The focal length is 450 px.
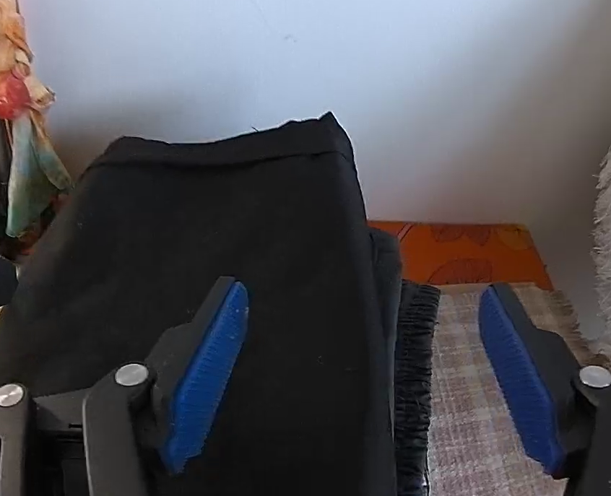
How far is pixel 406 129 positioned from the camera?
361mm

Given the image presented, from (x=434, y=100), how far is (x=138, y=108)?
24.8 cm

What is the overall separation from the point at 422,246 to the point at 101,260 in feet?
0.972

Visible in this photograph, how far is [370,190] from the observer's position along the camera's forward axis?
40.9 centimetres

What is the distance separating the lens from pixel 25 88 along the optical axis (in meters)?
0.260

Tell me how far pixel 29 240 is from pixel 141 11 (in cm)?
22.3

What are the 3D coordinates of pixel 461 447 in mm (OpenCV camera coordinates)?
(105, 146, 283)

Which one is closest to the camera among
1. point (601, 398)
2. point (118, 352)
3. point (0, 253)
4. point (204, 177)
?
point (601, 398)

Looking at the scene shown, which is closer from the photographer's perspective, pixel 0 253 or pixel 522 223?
pixel 0 253

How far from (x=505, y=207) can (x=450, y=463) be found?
0.269 m

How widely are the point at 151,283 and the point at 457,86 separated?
275 millimetres

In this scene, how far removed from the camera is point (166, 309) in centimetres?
18.8

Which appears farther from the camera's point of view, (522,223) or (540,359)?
(522,223)

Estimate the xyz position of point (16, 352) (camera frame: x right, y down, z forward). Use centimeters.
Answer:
(-13.8, 5.4, 17.7)

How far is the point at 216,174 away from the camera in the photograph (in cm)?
23.6

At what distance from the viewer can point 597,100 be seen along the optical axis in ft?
1.076

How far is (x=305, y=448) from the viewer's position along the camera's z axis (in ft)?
0.461

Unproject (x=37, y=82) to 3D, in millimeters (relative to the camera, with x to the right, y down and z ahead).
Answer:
(-202, -112, 271)

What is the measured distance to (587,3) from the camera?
0.854 ft

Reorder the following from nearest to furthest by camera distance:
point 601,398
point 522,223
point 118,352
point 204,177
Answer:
1. point 601,398
2. point 118,352
3. point 204,177
4. point 522,223

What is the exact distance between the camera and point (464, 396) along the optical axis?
306mm

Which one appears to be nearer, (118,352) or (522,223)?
(118,352)

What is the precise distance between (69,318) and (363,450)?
0.142 m
